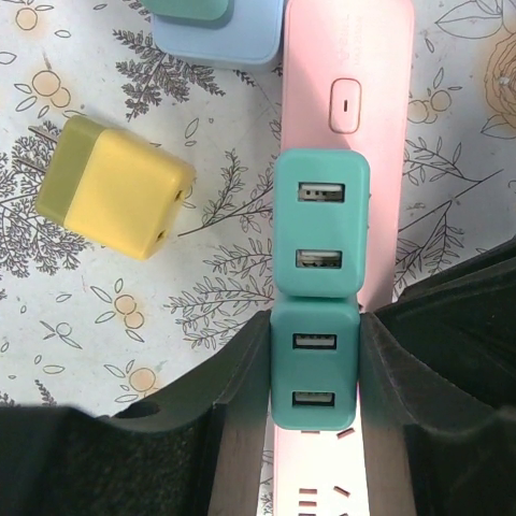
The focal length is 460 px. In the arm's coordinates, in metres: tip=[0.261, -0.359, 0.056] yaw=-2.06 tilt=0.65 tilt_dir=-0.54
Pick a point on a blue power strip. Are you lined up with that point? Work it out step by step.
Blue power strip: pixel (319, 174)
Spot straight below the gripper: (317, 321)
Gap right in the image ~ 0.001 m
Gap up in the image ~ 0.048 m
Image right, in the arm's axes = (cos(yaw), sin(yaw)) = (cos(-2.06), sin(-2.06)) = (-0.470, -0.883)
Image up, in the arm's axes = (-sin(yaw), cos(yaw)) = (0.883, -0.470)
Move = gap right * image right + gap up * image up = 0.001 * (-0.470, -0.883) + 0.048 * (0.883, -0.470) = (0.042, -0.023) m
New position = tip + move = (0.261, -0.359) + (0.042, -0.023) = (0.303, -0.382) m
Distance to move = sqrt(0.042**2 + (-0.023)**2) = 0.048 m
Lined up (within 0.02 m)? 0.048 >= 0.02, so no
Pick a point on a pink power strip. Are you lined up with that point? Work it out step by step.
Pink power strip: pixel (348, 37)
Spot straight below the gripper: (317, 321)
Gap right in the image ~ 0.012 m
Gap up in the image ~ 0.091 m
Image right, in the arm's axes = (cos(yaw), sin(yaw)) = (cos(-2.06), sin(-2.06)) = (-0.470, -0.883)
Image up, in the arm's axes = (-sin(yaw), cos(yaw)) = (0.883, -0.470)
Move = gap right * image right + gap up * image up = 0.012 * (-0.470, -0.883) + 0.091 * (0.883, -0.470) = (0.075, -0.053) m
New position = tip + move = (0.261, -0.359) + (0.075, -0.053) = (0.336, -0.412) m
Distance to move = sqrt(0.075**2 + (-0.053)**2) = 0.092 m
Lined up (within 0.02 m)? 0.092 >= 0.02, so no
